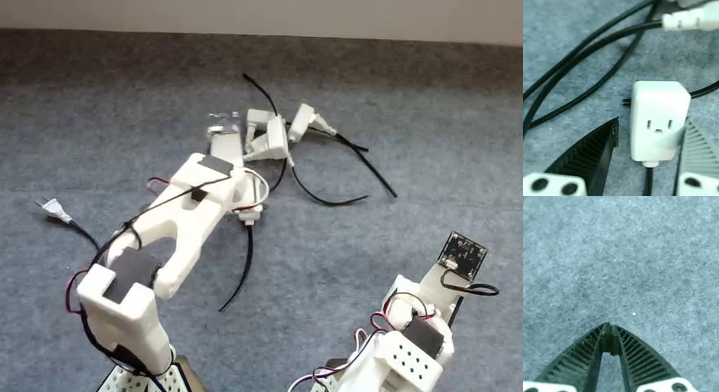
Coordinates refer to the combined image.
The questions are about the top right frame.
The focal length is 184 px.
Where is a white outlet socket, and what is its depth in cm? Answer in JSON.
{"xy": [658, 118], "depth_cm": 10.2}
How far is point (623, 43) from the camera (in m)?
0.111
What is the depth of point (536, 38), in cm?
10.7
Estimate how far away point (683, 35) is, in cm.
11.2
